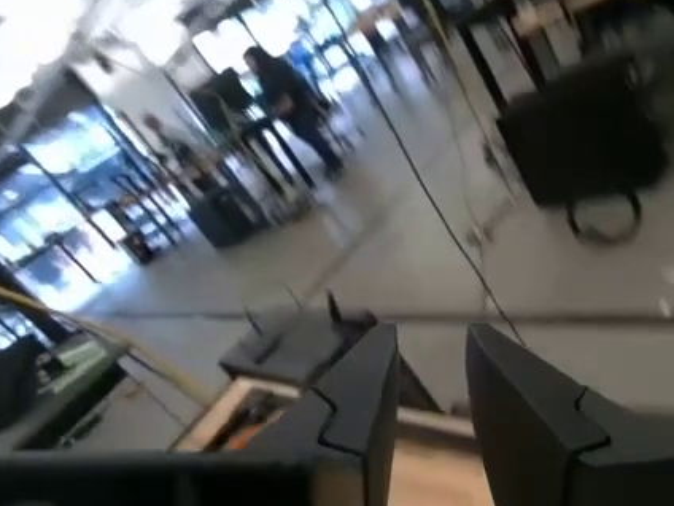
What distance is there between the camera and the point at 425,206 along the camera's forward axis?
11.180ft

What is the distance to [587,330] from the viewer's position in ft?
5.95

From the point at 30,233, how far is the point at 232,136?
2330mm

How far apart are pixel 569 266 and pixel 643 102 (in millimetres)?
804

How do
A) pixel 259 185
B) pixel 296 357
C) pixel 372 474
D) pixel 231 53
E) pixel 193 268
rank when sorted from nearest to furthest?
pixel 372 474 → pixel 296 357 → pixel 259 185 → pixel 231 53 → pixel 193 268

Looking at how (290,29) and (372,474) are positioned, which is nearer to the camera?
(372,474)

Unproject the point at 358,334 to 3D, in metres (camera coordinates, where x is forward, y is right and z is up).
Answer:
(1.340, 0.060, -0.213)

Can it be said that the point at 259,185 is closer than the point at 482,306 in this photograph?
No

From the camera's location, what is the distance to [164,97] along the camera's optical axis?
496.4 centimetres

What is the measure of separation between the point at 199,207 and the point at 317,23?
186.3 cm

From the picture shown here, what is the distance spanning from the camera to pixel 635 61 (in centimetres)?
211.0

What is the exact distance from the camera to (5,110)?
4724mm

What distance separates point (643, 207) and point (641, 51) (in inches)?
26.66

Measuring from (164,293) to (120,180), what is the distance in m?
1.17

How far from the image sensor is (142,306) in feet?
16.60

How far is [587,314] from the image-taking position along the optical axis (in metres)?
1.87

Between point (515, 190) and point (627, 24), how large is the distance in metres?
1.03

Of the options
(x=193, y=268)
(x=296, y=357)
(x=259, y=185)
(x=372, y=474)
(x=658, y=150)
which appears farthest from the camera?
(x=193, y=268)

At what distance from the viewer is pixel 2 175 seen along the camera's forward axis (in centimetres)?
480.0

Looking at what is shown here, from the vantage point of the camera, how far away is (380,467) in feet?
0.26

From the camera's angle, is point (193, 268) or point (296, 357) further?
point (193, 268)

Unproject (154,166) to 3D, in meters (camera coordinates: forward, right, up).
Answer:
(5.139, -1.728, 0.833)

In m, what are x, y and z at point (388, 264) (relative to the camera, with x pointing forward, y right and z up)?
(3.029, 0.314, -0.071)
